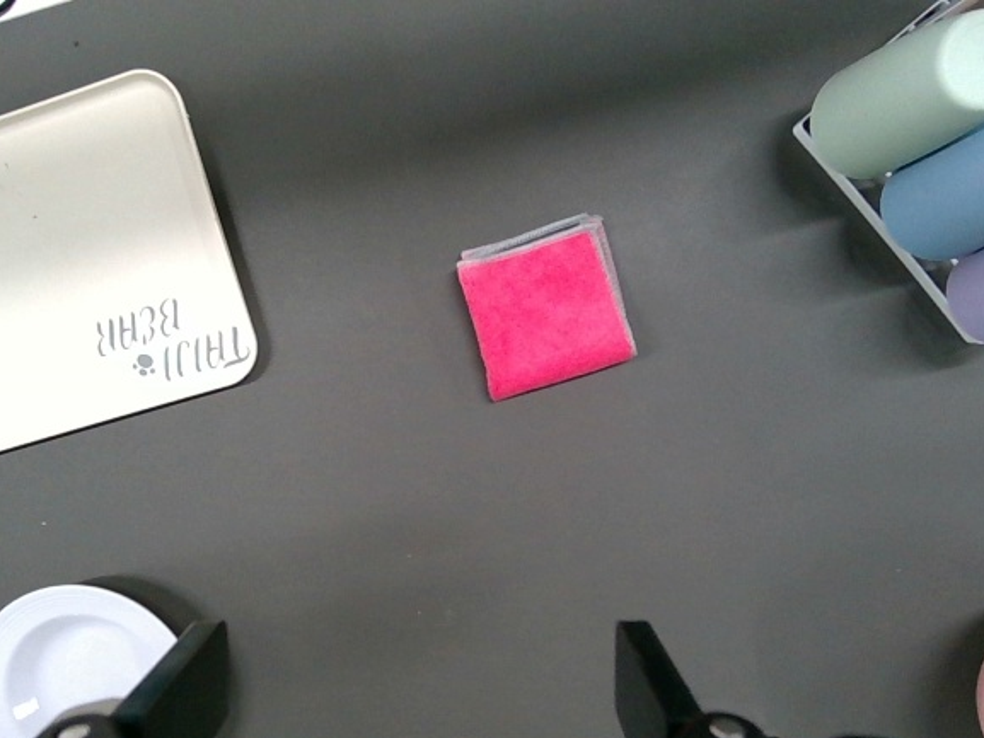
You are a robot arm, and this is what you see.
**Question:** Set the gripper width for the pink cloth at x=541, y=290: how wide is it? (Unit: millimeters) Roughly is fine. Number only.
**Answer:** 118

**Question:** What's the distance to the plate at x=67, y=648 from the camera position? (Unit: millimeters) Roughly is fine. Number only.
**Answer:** 613

